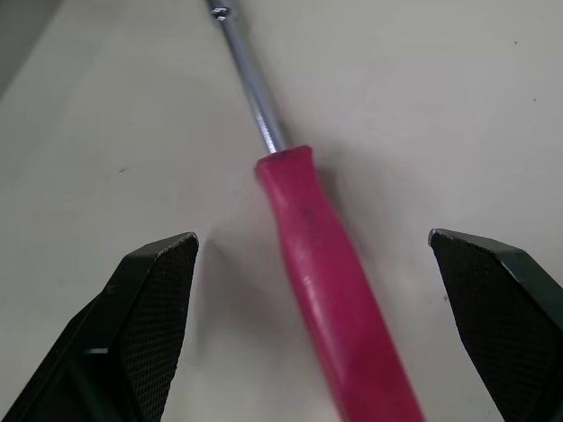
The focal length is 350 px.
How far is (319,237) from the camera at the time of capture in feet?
0.31

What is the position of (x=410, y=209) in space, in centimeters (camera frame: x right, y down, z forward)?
(4.1, -0.1, 11.2)

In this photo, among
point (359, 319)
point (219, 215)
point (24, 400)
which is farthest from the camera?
point (219, 215)

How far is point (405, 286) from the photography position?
0.10 metres

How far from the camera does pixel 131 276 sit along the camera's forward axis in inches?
2.63

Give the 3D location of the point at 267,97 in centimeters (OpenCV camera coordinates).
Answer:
(-0.5, -3.7, 11.7)

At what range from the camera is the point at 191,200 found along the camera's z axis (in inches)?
4.30

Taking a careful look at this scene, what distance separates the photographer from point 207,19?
0.398 ft

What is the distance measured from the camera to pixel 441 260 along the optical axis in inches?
3.75

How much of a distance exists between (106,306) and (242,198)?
0.06 meters

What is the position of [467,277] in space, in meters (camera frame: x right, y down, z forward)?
(0.043, 0.016, 0.081)

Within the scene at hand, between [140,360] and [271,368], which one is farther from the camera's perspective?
[271,368]

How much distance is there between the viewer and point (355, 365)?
3.34 inches

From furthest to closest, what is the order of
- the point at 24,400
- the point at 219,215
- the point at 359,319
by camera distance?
the point at 219,215 → the point at 359,319 → the point at 24,400

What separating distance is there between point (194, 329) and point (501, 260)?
7.9 cm

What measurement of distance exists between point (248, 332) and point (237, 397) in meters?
0.02

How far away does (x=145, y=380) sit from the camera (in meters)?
0.06

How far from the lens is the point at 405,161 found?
0.12 metres

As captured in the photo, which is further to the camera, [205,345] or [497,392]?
[205,345]

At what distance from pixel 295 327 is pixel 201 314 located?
0.090 ft

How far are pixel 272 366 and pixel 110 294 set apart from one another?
0.179 feet

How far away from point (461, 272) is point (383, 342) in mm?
26
